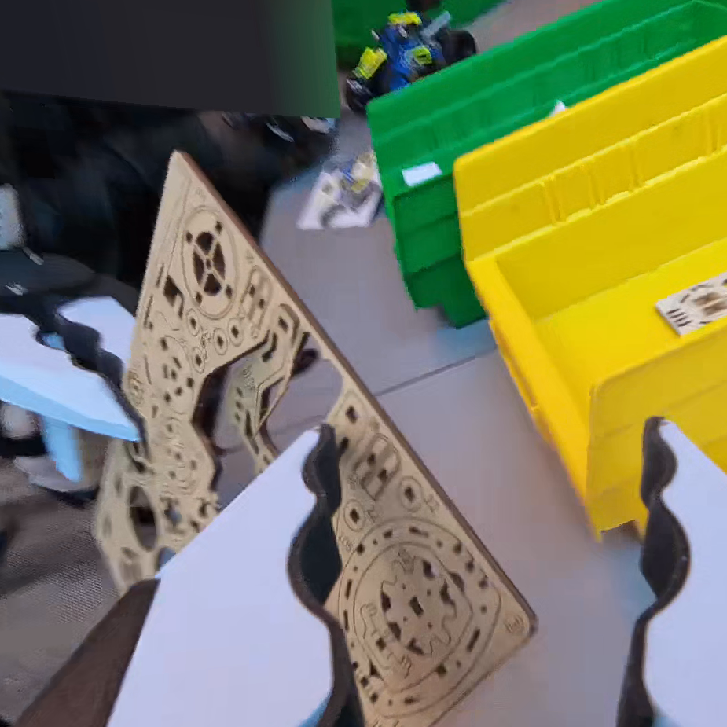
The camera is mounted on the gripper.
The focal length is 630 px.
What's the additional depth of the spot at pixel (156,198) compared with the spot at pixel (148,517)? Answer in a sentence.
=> The range offset of the spot at pixel (156,198) beyond the spot at pixel (148,517) is 54.4 cm.
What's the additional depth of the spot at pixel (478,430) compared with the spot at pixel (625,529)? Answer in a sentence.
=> The range offset of the spot at pixel (478,430) beyond the spot at pixel (625,529) is 9.8 cm.
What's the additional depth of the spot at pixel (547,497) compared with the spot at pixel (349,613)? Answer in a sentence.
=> The range offset of the spot at pixel (547,497) beyond the spot at pixel (349,613) is 11.8 cm.
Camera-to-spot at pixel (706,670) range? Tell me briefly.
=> The spot at pixel (706,670) sits 6.3 cm from the camera.
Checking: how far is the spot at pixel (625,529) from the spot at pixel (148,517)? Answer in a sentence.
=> Between the spot at pixel (625,529) and the spot at pixel (148,517), the distance is 18.7 cm.
